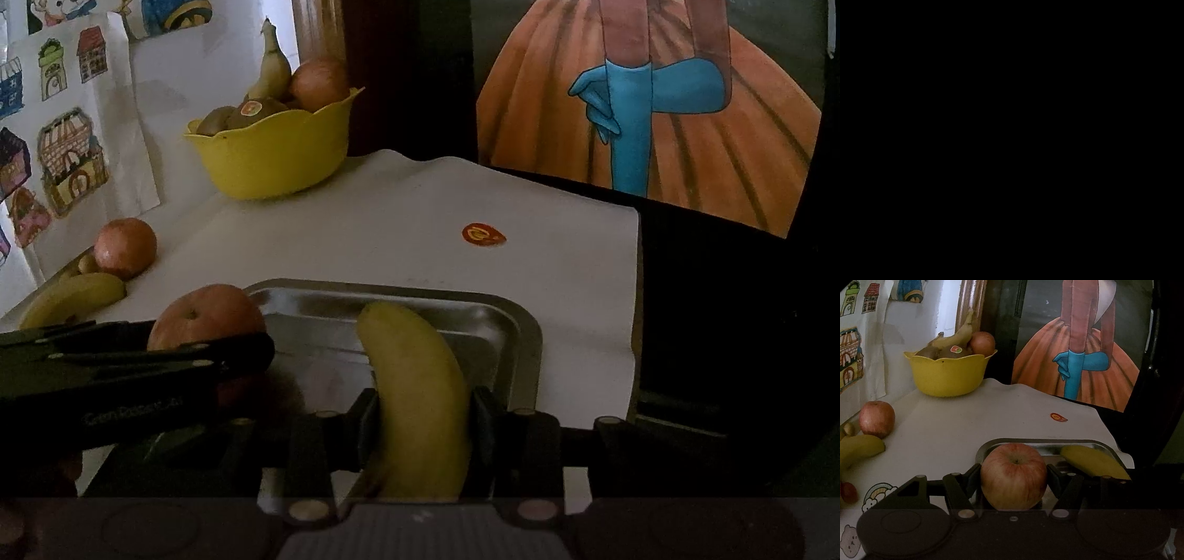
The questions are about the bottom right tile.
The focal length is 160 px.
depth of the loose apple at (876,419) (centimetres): 17.0
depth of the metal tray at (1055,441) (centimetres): 22.7
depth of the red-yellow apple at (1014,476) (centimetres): 11.7
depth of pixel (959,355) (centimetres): 26.2
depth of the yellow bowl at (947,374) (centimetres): 27.3
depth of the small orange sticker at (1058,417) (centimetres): 33.3
